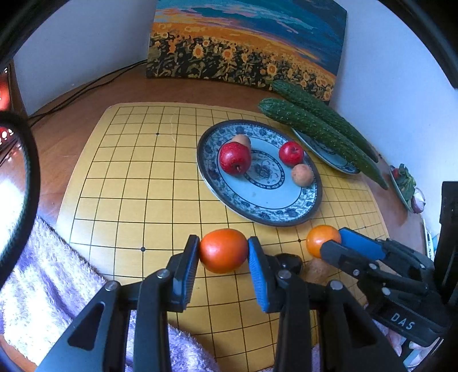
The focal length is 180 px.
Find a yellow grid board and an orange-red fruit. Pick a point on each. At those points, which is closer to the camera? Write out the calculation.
Yellow grid board: pixel (137, 183), depth ~ 15.1 cm
Orange-red fruit: pixel (222, 250), depth ~ 10.3 cm
Depths: 10.3 < 15.1
Closer to the camera: orange-red fruit
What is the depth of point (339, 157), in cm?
25.9
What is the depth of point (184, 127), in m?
0.206
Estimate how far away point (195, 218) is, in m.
0.147
